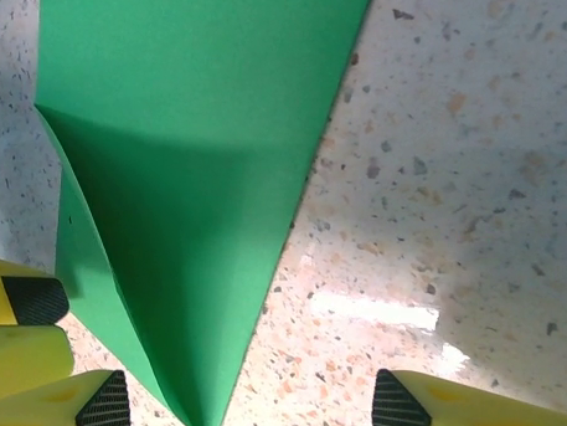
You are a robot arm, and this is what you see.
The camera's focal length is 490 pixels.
Depth-wise, which is further back, the spot at (305, 87) or the spot at (293, 380)?
The spot at (293, 380).

Depth-wise, which is further back, the spot at (292, 129) or the spot at (93, 52)?
The spot at (93, 52).

Depth-wise, which is further back, the spot at (266, 299) or the spot at (390, 283)?
The spot at (266, 299).

